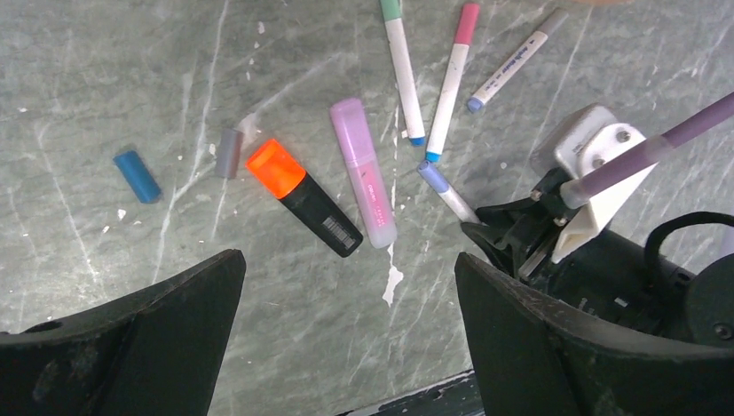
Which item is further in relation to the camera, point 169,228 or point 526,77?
point 526,77

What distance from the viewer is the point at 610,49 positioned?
38.1 cm

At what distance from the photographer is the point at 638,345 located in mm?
61

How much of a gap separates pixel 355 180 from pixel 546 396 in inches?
8.69

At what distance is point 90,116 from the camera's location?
0.21 meters

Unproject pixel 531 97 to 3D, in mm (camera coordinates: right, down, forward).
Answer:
(151, -101, 352)

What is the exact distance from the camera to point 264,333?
29.8 centimetres

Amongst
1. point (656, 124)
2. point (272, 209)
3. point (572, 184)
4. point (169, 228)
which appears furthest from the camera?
point (656, 124)

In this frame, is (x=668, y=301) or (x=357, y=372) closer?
(x=668, y=301)

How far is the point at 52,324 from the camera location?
0.257ft

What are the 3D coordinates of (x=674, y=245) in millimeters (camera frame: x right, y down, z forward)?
(436, 54, 540)

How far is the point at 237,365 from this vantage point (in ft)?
0.96

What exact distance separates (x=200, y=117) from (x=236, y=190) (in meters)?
0.05

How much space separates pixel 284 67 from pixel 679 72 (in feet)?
1.50

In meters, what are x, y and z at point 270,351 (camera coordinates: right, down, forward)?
(-0.077, 0.115, 0.304)

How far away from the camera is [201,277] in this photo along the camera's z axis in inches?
4.37

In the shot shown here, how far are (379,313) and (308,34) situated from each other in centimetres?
23.2

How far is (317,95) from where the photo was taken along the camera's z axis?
268 millimetres

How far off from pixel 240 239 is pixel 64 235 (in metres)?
0.10

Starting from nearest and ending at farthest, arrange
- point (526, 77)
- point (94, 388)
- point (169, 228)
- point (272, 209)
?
point (94, 388) → point (169, 228) → point (272, 209) → point (526, 77)

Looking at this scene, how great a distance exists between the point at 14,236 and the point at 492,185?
351 millimetres

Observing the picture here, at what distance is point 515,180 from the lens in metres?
0.37

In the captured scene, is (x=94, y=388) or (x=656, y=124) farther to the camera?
(x=656, y=124)
